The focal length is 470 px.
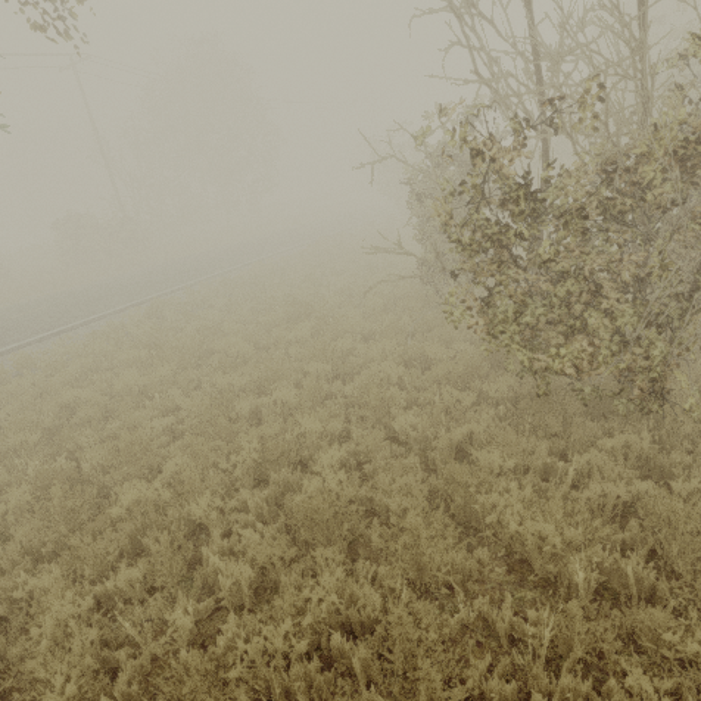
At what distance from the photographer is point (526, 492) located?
457 cm

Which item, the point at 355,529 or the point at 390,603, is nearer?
the point at 390,603

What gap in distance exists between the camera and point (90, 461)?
668cm

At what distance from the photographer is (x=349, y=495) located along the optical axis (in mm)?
4740

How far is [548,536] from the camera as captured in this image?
13.3ft

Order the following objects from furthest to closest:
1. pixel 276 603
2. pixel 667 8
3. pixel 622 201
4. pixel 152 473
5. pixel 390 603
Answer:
pixel 667 8, pixel 152 473, pixel 622 201, pixel 276 603, pixel 390 603

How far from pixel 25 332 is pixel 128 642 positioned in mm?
13795

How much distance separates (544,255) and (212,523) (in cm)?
459

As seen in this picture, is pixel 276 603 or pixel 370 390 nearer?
pixel 276 603

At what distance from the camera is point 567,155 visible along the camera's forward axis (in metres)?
23.3

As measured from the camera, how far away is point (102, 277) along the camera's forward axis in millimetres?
26063

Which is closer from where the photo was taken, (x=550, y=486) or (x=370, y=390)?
(x=550, y=486)

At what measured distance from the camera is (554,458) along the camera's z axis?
5391 mm

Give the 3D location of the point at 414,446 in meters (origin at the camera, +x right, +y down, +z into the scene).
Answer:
(0.89, 1.34, 6.44)

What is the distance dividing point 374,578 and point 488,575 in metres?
1.09

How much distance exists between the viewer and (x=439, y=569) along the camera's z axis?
169 inches

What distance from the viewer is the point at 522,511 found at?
13.7ft

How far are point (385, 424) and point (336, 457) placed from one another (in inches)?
51.3

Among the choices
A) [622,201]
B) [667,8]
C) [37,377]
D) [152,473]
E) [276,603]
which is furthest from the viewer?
[667,8]

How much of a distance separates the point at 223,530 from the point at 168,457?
6.96 ft

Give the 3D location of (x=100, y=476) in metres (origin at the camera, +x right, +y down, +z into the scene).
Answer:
(-3.44, 1.75, 6.51)

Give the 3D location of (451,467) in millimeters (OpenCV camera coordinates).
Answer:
(1196, 1389, 5508)
